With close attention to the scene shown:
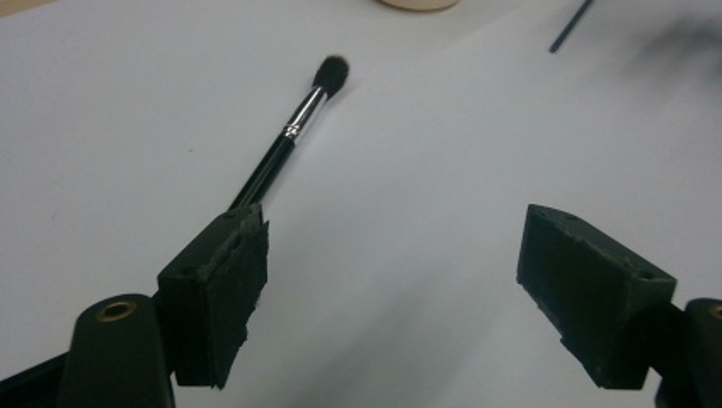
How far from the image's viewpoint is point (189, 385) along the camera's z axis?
0.070 meters

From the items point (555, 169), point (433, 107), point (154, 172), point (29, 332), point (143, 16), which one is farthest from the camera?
point (143, 16)

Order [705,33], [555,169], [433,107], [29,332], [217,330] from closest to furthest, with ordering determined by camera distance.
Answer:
[217,330] → [29,332] → [555,169] → [433,107] → [705,33]

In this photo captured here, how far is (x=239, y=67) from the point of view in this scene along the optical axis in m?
0.264

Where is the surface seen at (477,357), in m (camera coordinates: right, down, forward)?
(0.052, 0.068, 0.164)

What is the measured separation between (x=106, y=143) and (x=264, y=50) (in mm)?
127

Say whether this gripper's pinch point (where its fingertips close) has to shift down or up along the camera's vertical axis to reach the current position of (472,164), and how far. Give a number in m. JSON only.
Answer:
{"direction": "up", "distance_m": 0.032}

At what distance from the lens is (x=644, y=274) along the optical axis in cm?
6.6

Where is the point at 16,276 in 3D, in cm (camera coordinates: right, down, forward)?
(-15.9, 3.3, 17.0)

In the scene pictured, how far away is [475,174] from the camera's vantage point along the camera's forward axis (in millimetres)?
223

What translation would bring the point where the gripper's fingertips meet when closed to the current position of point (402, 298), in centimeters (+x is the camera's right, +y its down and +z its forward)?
(1.0, 3.7, 6.3)

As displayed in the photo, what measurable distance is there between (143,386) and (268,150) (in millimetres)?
173

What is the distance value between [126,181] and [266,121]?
0.284 feet

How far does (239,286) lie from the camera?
0.081m

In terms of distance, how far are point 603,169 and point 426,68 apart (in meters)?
0.139

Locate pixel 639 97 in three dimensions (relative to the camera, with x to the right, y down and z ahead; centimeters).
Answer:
(20.9, -8.0, 27.5)

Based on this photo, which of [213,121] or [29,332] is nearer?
[29,332]

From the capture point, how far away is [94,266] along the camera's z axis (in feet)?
0.573

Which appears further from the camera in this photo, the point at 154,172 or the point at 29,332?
the point at 154,172

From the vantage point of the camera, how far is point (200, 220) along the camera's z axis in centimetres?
19.2

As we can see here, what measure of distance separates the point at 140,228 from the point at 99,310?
14.0 cm

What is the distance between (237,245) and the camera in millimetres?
82

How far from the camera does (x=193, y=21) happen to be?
0.957 ft

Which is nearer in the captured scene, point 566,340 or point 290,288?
point 566,340

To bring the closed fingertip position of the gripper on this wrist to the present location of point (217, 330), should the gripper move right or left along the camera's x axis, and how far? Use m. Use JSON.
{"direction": "left", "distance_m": 0.037}

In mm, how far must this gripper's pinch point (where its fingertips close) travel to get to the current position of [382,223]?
86
